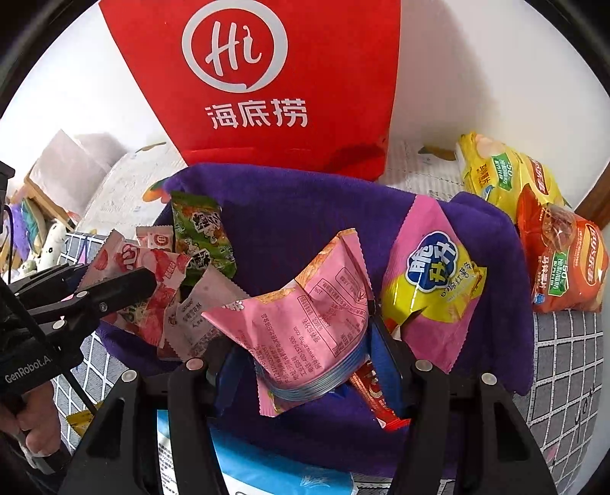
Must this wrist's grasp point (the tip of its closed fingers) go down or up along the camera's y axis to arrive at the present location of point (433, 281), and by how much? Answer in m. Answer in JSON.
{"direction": "up", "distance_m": 0.024}

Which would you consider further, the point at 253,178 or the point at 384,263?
the point at 253,178

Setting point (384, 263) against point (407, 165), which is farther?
point (407, 165)

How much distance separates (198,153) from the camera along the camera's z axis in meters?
0.22

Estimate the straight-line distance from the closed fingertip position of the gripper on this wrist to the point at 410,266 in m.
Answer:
0.07

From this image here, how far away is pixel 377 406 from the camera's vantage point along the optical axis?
0.404ft

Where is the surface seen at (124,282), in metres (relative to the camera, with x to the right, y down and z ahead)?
(-0.101, 0.012, 0.097)

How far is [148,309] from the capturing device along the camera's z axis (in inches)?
4.63

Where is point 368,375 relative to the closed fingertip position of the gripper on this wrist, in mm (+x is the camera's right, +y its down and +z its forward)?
(35, 36, 1)

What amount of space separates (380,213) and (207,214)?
14.5 centimetres

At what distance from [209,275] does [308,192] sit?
0.359 feet

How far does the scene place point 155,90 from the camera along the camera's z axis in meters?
0.14

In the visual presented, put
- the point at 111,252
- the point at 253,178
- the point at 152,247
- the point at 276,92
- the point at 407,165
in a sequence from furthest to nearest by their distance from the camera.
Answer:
the point at 407,165
the point at 253,178
the point at 152,247
the point at 276,92
the point at 111,252

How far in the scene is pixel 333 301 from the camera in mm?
103

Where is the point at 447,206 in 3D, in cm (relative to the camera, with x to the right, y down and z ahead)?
(11.9, -4.6, 17.5)

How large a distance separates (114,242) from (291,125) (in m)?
0.16

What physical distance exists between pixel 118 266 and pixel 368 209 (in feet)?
0.65

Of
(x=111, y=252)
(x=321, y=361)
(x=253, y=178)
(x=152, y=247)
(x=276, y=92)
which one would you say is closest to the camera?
(x=321, y=361)

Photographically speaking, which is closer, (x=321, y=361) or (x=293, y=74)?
(x=321, y=361)

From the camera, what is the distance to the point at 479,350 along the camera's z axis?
5.47 inches

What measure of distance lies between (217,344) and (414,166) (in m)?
0.27

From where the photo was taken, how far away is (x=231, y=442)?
3.74 inches

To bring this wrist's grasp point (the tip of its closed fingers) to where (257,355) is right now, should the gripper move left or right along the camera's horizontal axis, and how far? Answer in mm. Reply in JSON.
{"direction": "left", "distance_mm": 22}

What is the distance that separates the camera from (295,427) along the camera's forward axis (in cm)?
13.5

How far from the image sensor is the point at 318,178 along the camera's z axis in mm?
194

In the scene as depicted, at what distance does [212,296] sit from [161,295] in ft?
0.13

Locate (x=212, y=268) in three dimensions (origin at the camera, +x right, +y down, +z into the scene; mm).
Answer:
(-75, 7, 169)
